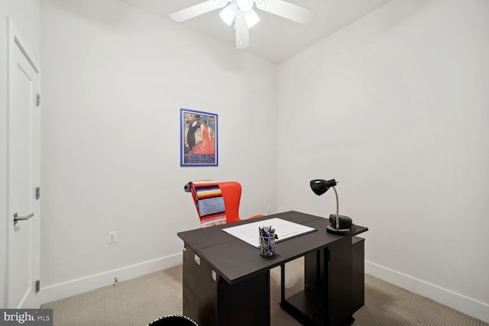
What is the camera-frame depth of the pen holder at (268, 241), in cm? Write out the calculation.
Edge pixels: (267, 226), (268, 256)
True size parallel to the image plane ≈ 16.9 cm
Size in the image = sqrt((268 - 267)^2 + (256 - 226)^2) = 30 px
Focal length ≈ 210 px
Depth = focal length * true size / size in the image = 210 * 16.9 / 30 = 118.3 cm
